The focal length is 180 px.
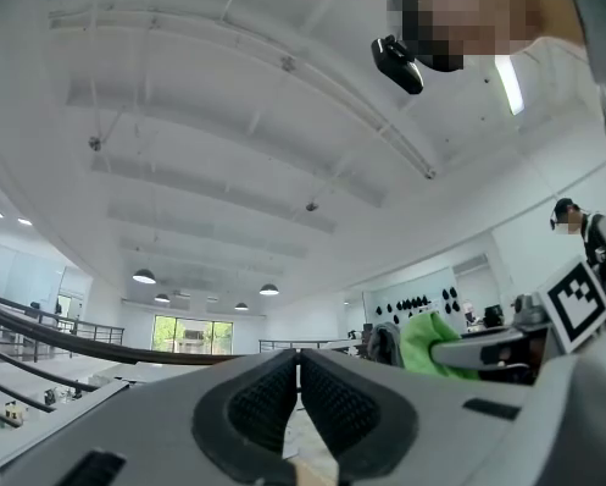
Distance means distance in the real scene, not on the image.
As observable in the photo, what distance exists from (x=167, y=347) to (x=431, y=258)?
25.473 feet

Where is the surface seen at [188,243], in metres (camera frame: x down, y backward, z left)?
(-0.013, -4.341, 3.023)

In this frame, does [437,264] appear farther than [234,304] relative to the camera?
No

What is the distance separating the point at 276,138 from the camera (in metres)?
2.498

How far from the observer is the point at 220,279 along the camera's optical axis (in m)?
5.778

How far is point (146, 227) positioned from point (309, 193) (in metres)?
3.946

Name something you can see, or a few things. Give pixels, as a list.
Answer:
- green cloth [429,340]

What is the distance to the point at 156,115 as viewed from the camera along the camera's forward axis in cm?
176.7

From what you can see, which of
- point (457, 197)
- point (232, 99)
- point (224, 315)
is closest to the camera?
point (232, 99)

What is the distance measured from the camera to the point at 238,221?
13.251ft

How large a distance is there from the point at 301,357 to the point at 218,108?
9.389 feet

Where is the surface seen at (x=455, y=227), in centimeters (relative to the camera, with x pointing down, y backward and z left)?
(-27.3, -249.0, -244.4)

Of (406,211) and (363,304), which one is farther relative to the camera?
(363,304)

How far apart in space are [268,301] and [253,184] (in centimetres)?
456.2

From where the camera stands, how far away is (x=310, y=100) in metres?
1.987

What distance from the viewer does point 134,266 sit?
14.480ft

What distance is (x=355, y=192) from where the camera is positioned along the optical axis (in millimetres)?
3349

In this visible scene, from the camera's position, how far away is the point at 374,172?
303.7cm
